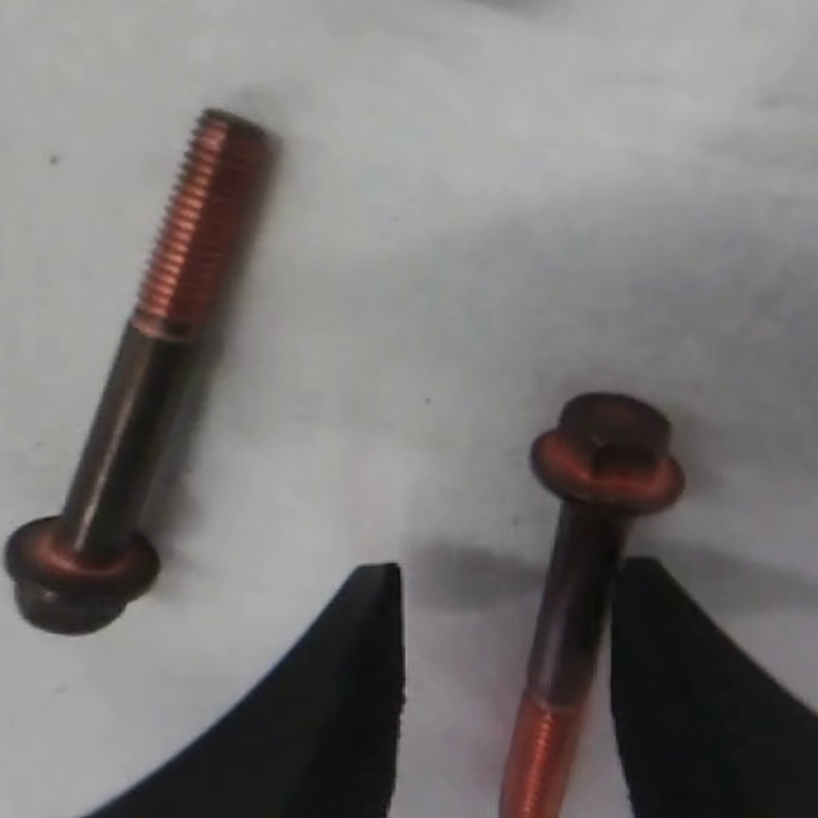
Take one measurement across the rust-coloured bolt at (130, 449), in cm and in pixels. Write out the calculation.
True size: about 7.1 cm
Edges: (49, 630), (268, 146)
Apparent size = sqrt((268 - 49)^2 + (630 - 146)^2) = 531 px
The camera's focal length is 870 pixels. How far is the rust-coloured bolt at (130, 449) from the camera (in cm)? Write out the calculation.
Depth = focal length * true size / apparent size = 870 * 7.1 / 531 = 11.6 cm
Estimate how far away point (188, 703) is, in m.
0.14
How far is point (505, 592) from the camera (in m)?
0.13
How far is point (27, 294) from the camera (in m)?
0.12
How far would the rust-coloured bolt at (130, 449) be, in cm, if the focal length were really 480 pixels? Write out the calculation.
Depth = focal length * true size / apparent size = 480 * 7.1 / 531 = 6.4 cm
